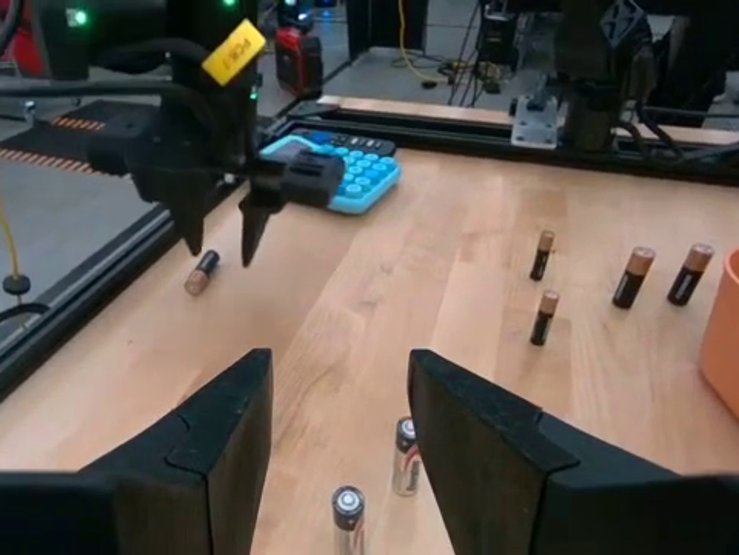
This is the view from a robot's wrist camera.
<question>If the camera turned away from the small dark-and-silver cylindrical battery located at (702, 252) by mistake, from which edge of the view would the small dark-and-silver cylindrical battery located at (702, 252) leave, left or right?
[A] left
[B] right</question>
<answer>[B] right</answer>
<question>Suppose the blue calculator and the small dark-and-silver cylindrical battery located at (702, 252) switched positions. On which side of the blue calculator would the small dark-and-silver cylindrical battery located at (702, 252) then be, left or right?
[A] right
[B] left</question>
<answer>[B] left</answer>
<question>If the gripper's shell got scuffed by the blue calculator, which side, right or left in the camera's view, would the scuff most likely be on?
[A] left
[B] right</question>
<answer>[B] right</answer>
